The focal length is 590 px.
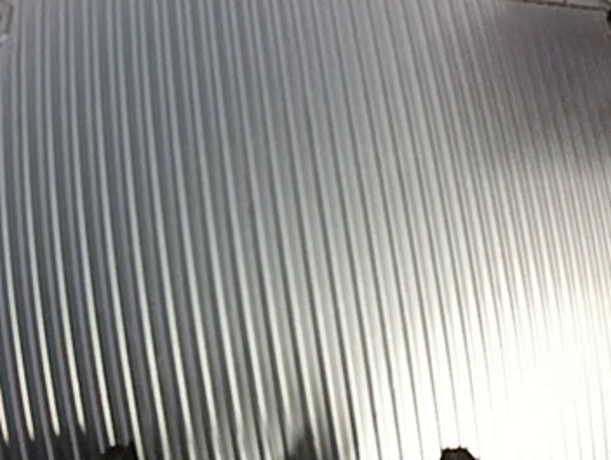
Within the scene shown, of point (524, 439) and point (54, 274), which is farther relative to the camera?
point (524, 439)

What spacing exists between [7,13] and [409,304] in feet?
0.331

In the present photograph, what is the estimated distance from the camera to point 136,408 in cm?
10.0

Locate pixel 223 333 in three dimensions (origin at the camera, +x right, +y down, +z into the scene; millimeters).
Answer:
(-15, 19, 107)

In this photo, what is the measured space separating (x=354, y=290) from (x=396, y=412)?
2.7 centimetres

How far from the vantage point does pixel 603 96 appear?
15.2 centimetres

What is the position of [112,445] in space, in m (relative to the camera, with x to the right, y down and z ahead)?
(-0.034, 0.039, 0.097)

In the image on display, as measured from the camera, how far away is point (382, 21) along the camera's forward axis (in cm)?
12.9

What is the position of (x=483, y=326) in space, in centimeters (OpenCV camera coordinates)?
(4.0, 2.2, 12.6)

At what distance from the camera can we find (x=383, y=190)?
12.2 cm

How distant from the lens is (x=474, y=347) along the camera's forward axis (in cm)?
12.4

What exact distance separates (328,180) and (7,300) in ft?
0.217

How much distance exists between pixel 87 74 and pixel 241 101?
0.031 meters

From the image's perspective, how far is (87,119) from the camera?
0.103m

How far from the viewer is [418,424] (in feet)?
0.382

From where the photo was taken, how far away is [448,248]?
126 mm

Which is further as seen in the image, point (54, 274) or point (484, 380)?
point (484, 380)

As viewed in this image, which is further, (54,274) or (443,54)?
(443,54)

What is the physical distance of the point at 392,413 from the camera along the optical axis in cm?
11.5

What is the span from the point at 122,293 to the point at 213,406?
0.087ft

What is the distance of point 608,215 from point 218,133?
10.6 cm
